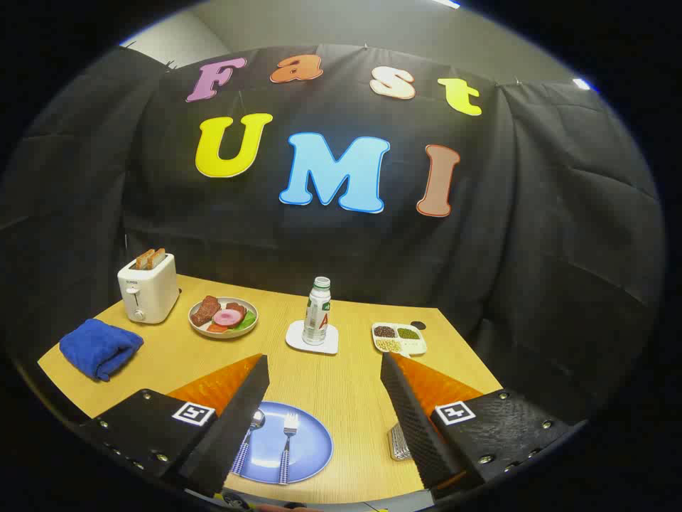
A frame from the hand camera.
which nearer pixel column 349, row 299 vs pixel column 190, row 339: Pixel column 190, row 339.
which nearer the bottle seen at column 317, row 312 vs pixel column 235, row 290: The bottle seen at column 317, row 312.
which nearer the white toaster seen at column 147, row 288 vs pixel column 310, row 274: The white toaster seen at column 147, row 288.
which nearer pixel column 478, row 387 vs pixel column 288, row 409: Pixel column 288, row 409.
